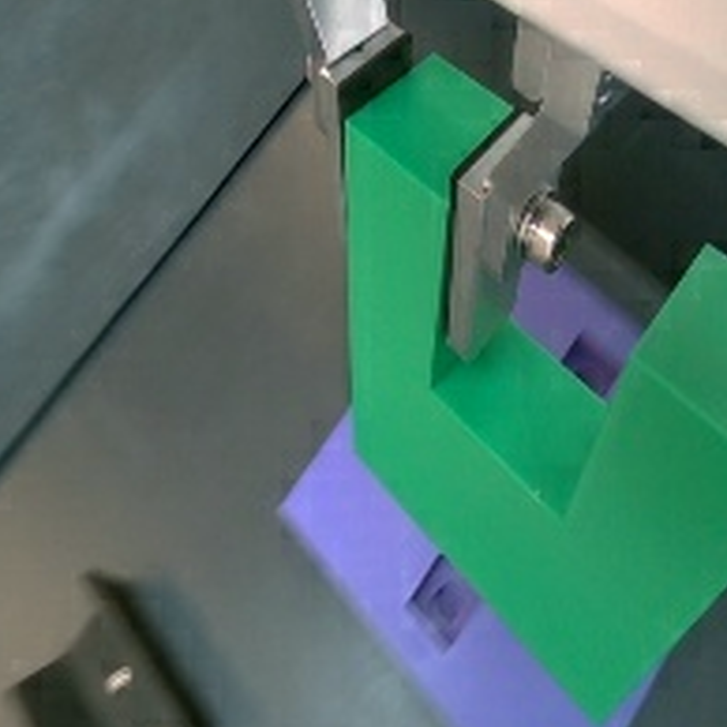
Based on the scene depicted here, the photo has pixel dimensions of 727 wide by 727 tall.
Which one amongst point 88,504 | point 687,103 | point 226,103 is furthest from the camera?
point 226,103

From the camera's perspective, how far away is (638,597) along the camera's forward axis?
0.120 m

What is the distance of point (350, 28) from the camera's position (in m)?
0.129

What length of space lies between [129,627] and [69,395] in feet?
0.626

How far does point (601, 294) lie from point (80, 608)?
45.4cm

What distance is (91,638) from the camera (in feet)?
1.471

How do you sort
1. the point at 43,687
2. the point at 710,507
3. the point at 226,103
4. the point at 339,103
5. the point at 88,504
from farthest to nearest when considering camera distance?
1. the point at 226,103
2. the point at 88,504
3. the point at 43,687
4. the point at 339,103
5. the point at 710,507

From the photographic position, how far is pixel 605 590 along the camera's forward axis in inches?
5.03

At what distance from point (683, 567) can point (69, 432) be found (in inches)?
20.28

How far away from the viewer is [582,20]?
2.89 inches

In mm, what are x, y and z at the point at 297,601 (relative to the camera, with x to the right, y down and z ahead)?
(-49, 134, 435)

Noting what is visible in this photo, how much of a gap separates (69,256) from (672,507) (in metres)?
0.526

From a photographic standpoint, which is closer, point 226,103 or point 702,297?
point 702,297

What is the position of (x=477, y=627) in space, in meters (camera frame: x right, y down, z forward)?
(0.071, 0.123, 0.356)

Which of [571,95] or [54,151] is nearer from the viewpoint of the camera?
[571,95]

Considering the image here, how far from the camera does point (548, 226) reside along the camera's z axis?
0.109 meters

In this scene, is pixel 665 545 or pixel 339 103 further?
pixel 339 103

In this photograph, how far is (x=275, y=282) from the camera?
522 millimetres

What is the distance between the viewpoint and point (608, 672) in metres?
0.141

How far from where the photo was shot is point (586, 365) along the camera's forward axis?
1.352 ft

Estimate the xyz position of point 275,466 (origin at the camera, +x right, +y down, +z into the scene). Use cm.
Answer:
(-7.0, 6.2, 47.0)

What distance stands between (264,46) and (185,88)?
8.0cm

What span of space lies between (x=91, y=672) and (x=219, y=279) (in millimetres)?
260
